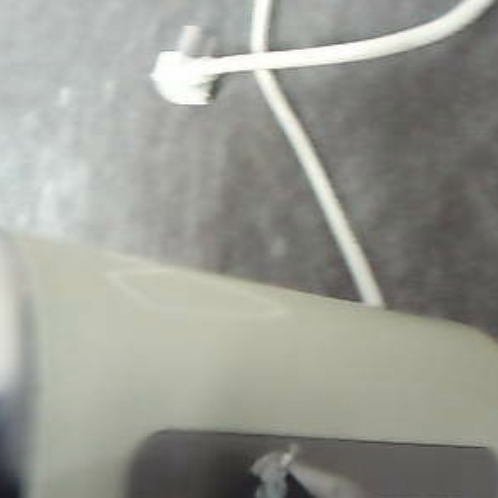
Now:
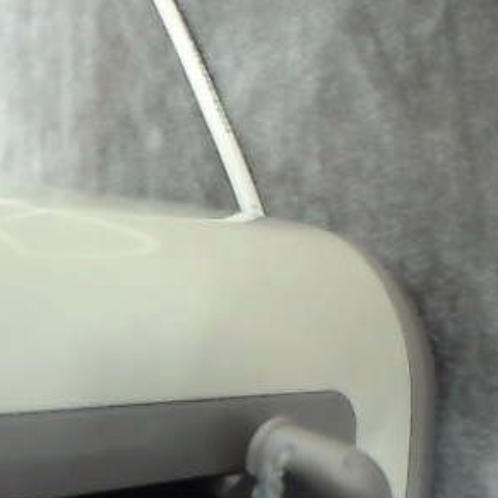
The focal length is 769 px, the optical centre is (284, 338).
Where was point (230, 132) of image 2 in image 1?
[356, 242]
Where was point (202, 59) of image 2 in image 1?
[331, 183]
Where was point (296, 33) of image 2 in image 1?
[423, 166]
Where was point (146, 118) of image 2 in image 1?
[271, 230]
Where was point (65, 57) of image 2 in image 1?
[192, 176]
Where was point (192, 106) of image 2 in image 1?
[318, 221]
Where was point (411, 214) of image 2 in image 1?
out of view
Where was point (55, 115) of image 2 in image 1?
[177, 224]
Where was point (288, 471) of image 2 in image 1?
on the gripper
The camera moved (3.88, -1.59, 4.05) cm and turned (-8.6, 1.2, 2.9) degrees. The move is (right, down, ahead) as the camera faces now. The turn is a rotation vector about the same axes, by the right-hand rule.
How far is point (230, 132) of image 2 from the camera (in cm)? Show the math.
In image 1: (356, 242)
Lens distortion: small
With the camera's turn undone = (356, 242) rotated by (8.6, -1.2, -2.9) degrees = (334, 119)
Disparity in x = 334 − 230 = 104 px
Pixels from centre = 334 − 284 = 50 px
Depth = (focal length × move right − pixels from centre × move ahead) ÷ disparity = (769 × 3.88 − 50 × 4.05) ÷ 104 = (2983.72 − 202.5) ÷ 104 = 2781.22 ÷ 104 = 26.7 cm
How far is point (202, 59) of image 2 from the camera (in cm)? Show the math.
In image 1: (331, 183)
Lens distortion: small
With the camera's turn undone = (331, 183) rotated by (8.6, -1.2, -2.9) degrees = (305, 57)
Disparity in x = 305 − 202 = 103 px
Pixels from centre = 305 − 284 = 21 px
Depth = (focal length × move right − pixels from centre × move ahead) ÷ disparity = (769 × 3.88 − 21 × 4.05) ÷ 103 = (2983.72 − 85.05) ÷ 103 = 2898.67 ÷ 103 = 28.1 cm
